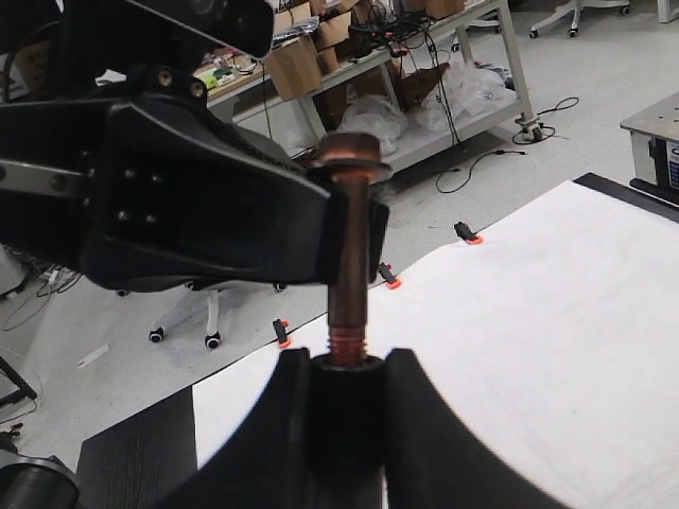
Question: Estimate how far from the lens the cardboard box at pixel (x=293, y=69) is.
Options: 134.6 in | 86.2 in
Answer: 86.2 in

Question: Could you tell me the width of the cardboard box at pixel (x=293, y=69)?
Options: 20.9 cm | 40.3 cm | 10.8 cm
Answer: 20.9 cm

